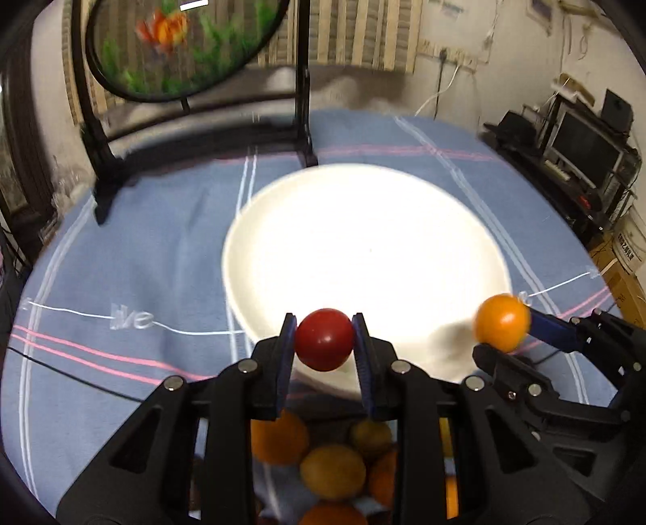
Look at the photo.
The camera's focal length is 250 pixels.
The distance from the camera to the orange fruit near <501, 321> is 0.106 metres.
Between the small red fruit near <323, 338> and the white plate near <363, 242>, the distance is 0.148 metres.
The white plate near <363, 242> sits 0.239 metres from the camera.
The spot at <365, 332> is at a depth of 0.101 metres.
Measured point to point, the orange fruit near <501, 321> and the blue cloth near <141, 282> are 0.286 metres apart.
